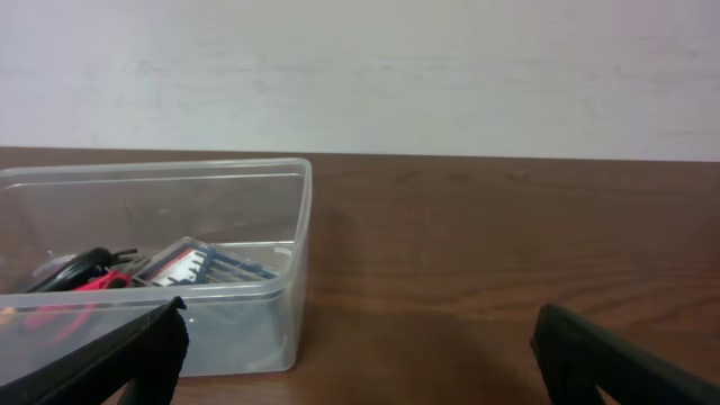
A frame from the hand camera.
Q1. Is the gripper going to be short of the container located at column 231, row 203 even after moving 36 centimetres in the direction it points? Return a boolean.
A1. False

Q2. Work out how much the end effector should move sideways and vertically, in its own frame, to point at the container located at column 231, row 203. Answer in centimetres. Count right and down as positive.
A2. (-13.5, 9.2)

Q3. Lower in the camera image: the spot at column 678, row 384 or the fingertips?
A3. The spot at column 678, row 384

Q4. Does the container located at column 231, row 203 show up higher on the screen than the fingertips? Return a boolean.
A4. True

